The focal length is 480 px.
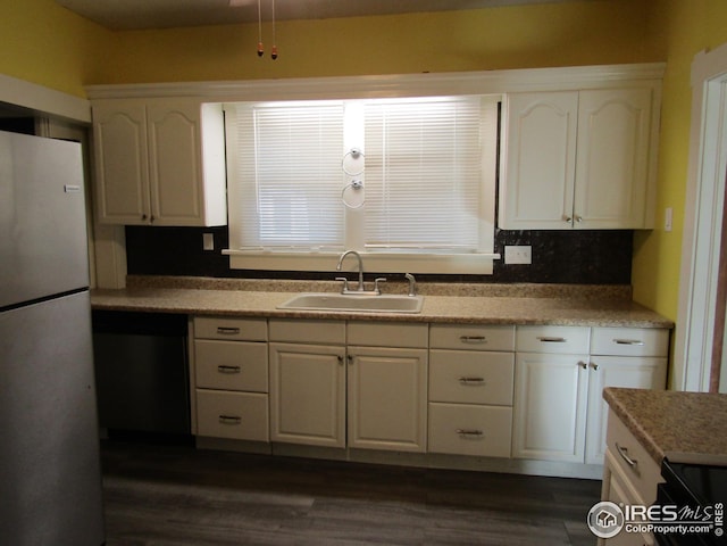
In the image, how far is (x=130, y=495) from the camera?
2.40 m

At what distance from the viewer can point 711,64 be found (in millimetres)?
2000

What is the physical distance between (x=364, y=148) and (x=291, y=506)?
2041 mm

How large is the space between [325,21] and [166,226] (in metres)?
1.67

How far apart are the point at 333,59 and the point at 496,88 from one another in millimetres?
1027

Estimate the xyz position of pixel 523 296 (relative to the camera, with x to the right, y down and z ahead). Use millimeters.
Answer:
(972, 142, 2947)

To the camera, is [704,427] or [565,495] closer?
[704,427]

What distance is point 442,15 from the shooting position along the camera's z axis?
2855 mm

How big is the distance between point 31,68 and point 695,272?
3.47 meters

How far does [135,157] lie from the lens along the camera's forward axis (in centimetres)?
296

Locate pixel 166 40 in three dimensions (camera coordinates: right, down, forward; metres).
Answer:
(-1.28, -1.51, 3.13)

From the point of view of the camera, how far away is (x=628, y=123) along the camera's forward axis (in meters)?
2.53

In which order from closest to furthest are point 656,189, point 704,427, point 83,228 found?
point 704,427 < point 83,228 < point 656,189

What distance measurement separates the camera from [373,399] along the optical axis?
259 centimetres

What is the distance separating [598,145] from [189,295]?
2528mm

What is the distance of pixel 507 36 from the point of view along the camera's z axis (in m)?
2.83

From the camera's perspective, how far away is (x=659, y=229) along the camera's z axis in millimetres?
2504

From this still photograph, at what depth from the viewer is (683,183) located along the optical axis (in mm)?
2252

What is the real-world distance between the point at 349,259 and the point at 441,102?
3.63 ft

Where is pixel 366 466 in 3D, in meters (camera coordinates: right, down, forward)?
(0.02, 1.07, 2.66)

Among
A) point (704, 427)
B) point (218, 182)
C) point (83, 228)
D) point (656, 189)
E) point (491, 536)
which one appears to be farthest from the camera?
point (218, 182)

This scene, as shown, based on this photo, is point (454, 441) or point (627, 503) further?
point (454, 441)

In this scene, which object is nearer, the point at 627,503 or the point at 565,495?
the point at 627,503
